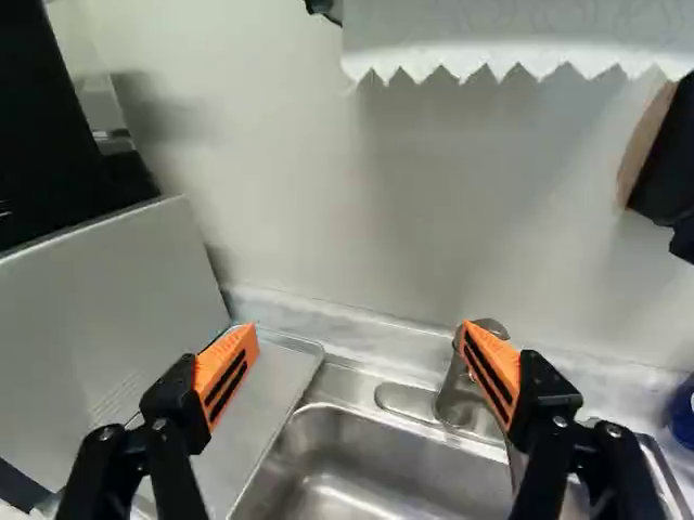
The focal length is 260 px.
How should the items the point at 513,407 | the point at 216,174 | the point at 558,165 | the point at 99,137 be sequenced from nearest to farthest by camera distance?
the point at 513,407 < the point at 558,165 < the point at 99,137 < the point at 216,174

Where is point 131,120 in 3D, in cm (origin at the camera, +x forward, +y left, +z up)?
(47.0, 42.0, 28.4)

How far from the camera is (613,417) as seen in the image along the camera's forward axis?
1.368 feet

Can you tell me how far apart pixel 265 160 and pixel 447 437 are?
52.6 centimetres

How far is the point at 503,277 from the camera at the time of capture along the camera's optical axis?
39.8 cm

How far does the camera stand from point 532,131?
0.299 m

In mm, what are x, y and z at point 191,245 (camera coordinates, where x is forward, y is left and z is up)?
(464, 299, 51)

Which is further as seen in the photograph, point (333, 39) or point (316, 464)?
point (316, 464)

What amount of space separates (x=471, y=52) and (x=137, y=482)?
27.4 centimetres

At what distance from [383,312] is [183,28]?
0.544m

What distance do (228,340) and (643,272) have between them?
48.5 cm

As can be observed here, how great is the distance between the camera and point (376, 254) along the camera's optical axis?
44.8cm

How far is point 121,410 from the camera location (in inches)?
15.46

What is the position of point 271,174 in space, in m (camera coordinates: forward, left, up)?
(0.435, 0.146, 0.166)

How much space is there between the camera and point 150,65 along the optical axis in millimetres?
404

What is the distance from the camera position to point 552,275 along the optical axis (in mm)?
373

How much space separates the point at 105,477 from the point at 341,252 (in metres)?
0.403

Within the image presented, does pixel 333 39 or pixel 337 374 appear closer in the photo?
pixel 333 39

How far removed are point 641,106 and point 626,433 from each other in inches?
13.59

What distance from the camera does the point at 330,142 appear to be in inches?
14.88

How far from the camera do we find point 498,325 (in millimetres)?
298

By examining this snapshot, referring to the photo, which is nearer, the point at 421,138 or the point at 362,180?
the point at 421,138

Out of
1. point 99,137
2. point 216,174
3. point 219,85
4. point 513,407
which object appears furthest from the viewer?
point 216,174
